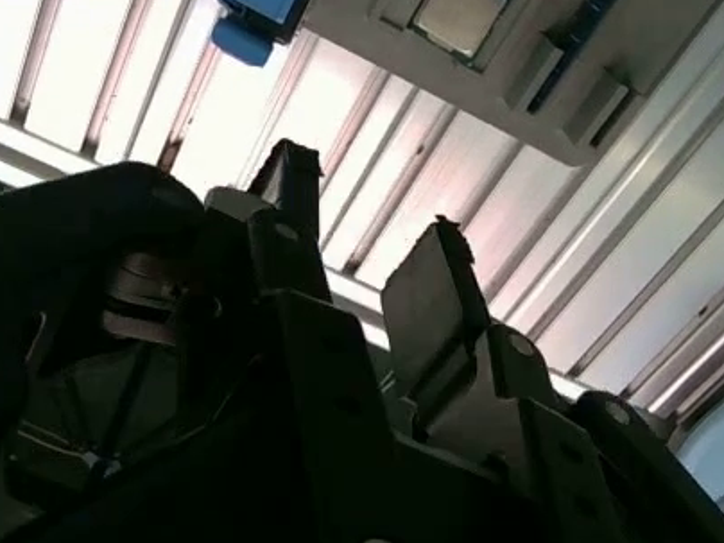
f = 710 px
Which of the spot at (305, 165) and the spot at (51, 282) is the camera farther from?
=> The spot at (305, 165), I'd say.
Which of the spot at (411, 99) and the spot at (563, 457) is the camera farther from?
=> The spot at (411, 99), I'd say.
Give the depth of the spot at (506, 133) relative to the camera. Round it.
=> Close to 15 in.
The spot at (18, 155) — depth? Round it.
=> Somewhere near 15 in.
